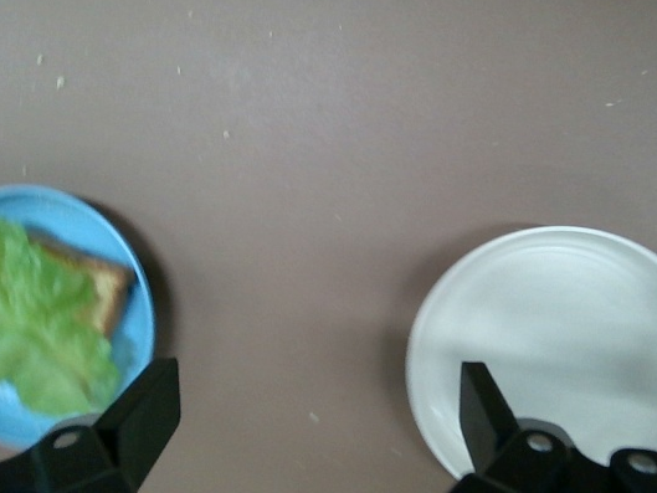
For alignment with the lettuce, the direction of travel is left.
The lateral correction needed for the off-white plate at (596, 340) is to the right.
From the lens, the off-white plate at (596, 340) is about thirty-two centimetres away.
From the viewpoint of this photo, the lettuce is thirty-four centimetres away.
